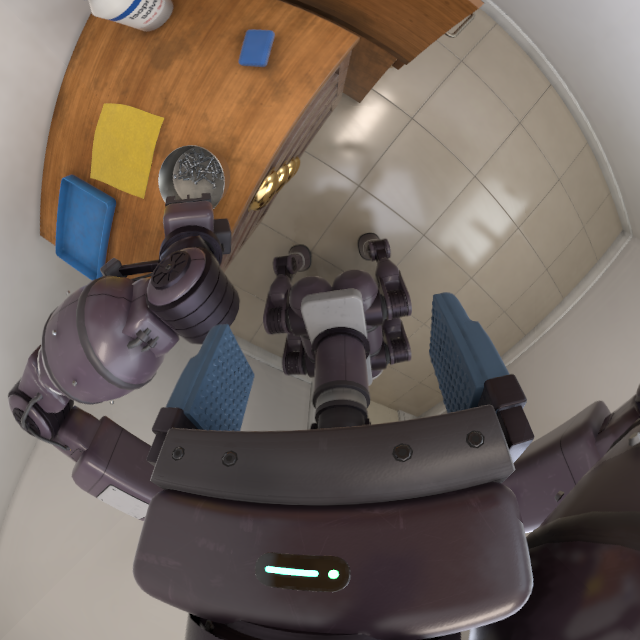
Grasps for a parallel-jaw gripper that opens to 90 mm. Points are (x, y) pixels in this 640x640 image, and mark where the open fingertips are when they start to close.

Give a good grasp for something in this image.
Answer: [[237, 48], [279, 51]]

